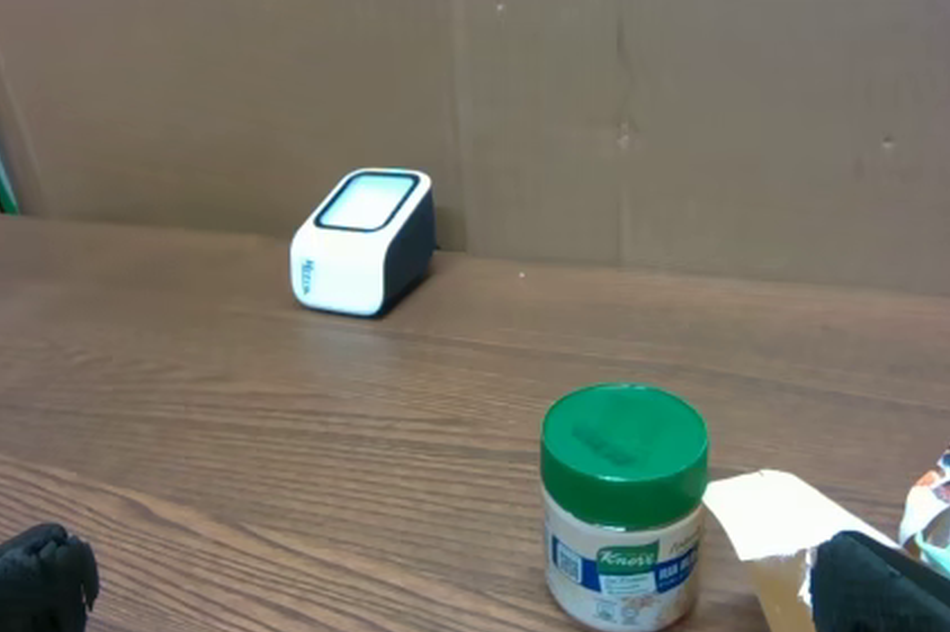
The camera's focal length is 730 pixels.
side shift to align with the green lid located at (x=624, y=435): 2.4 in to the right
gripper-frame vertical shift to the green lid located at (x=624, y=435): 3.8 in down
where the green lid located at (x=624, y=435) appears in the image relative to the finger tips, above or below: above
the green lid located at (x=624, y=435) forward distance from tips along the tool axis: 6.5 in
